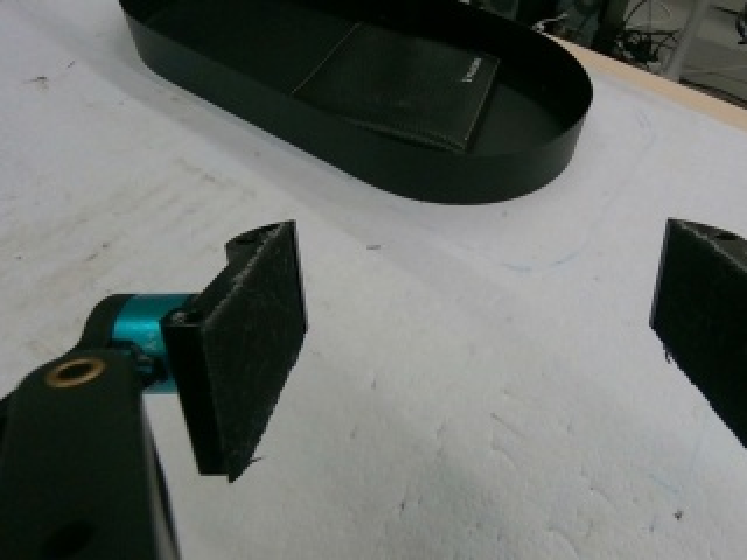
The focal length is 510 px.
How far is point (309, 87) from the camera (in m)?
0.284
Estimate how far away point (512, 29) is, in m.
0.318
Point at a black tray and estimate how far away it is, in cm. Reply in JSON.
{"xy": [236, 50], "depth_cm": 31.9}
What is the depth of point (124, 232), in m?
0.212
